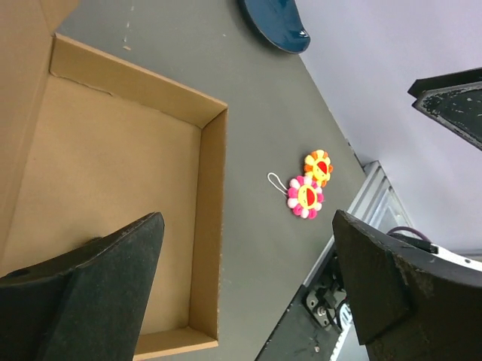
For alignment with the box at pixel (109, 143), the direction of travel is left.
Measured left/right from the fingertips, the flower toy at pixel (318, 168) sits 126 millimetres right.
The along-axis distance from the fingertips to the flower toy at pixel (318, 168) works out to 267 millimetres.
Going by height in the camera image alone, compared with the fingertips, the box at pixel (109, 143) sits higher.
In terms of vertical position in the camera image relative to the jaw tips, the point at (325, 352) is further down.
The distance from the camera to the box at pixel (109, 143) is 316 millimetres.
